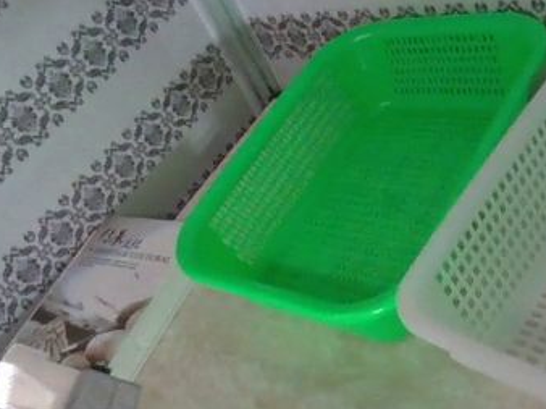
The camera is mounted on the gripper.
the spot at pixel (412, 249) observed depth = 598 mm
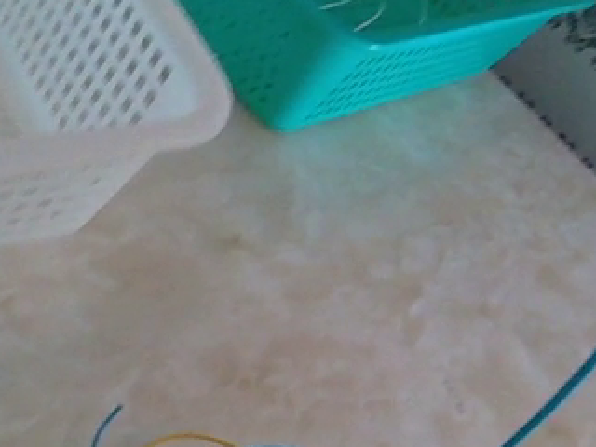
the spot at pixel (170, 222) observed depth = 396 mm
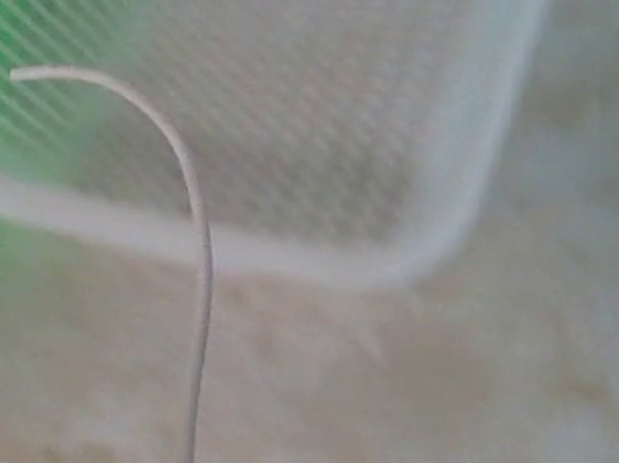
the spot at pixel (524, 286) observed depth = 348 mm
